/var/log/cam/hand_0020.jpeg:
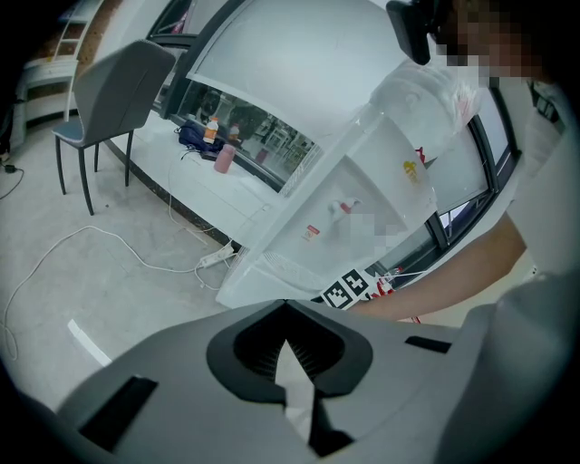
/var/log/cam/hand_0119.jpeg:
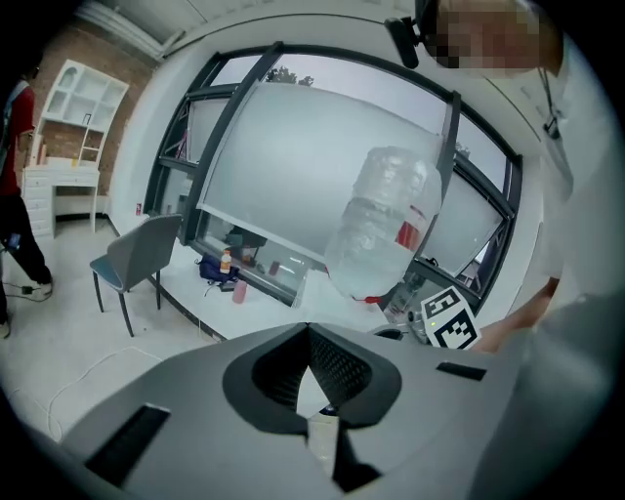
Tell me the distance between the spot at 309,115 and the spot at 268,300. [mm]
1417 mm
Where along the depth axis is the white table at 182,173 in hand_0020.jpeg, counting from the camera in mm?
609 mm
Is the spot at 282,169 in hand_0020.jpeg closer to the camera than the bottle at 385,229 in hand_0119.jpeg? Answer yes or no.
no
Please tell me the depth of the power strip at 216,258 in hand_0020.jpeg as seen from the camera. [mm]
705 mm
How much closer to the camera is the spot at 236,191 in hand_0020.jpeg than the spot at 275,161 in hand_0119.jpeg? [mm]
347 mm
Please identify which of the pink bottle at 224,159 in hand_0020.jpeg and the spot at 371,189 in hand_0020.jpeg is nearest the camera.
the spot at 371,189 in hand_0020.jpeg
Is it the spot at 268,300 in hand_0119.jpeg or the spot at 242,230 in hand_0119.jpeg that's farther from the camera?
the spot at 242,230 in hand_0119.jpeg
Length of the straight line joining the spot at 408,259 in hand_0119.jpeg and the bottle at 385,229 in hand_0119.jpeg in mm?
126 mm
